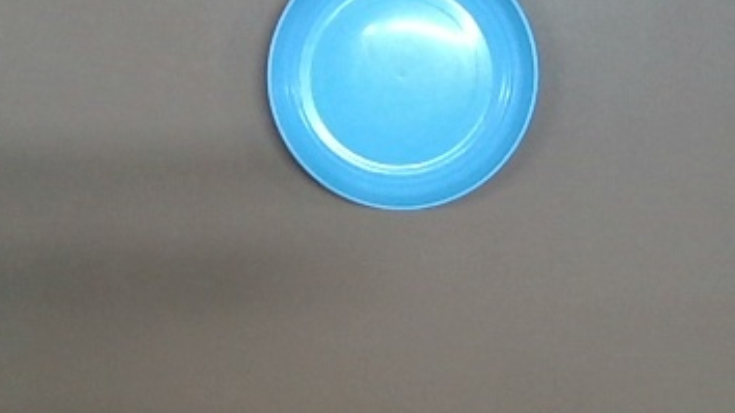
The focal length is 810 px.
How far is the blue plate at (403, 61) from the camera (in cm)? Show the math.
Actual size: about 19.6 cm
Edge pixels: (268, 74), (536, 74)
Size in pixels = 536 - 268 = 268 px
Distance = focal length * actual size / size in pixels = 810 * 19.6 / 268 = 59.2 cm
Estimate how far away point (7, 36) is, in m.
0.605
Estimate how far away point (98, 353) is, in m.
0.632
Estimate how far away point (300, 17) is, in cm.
58.9
